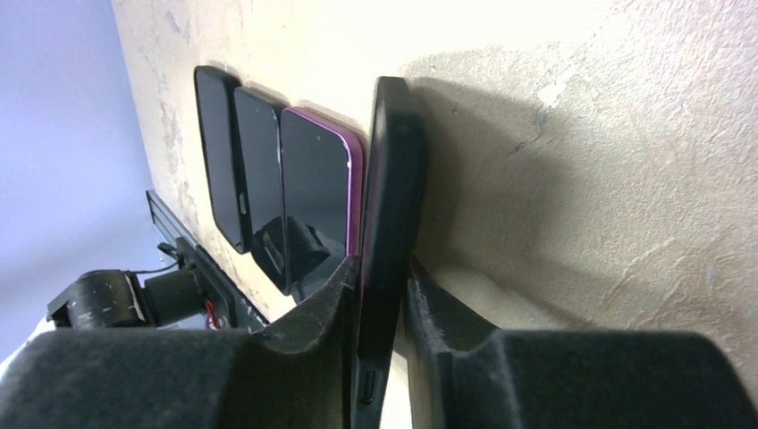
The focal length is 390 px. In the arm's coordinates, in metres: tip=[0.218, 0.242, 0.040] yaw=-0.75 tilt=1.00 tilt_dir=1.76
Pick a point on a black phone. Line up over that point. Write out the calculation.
Black phone: pixel (399, 158)
Going straight down, the gripper lands at: (437, 240)
Offset right in the image: about 0.024 m (as if seen from straight overhead; perspective puts the point's pixel left of the landing spot)
Offset up in the image: about 0.046 m
Image right, in the arm's axes = (cos(yaw), sin(yaw)) = (cos(-0.75), sin(-0.75)) = (0.732, -0.682)
Image up, in the arm's axes = (-sin(yaw), cos(yaw)) = (0.682, 0.732)
Move = offset right * image right + offset up * image up = 0.024 * (0.732, -0.682) + 0.046 * (0.682, 0.732) = (0.049, 0.017) m
New position = tip + move = (0.218, 0.242) + (0.049, 0.017) = (0.267, 0.259) m
Length of the move = sqrt(0.049^2 + 0.017^2) = 0.052 m
Lined up already (within 0.02 m)? 0.052 >= 0.02, so no
